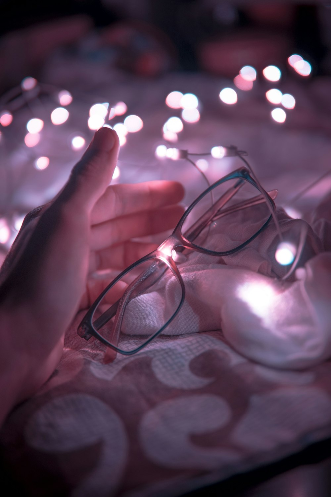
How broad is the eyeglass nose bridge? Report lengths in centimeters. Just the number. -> 1.6
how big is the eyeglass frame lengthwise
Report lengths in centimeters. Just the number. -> 13.4
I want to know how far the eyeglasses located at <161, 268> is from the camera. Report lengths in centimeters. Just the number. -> 29.2
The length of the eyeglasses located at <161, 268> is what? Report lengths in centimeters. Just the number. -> 13.2
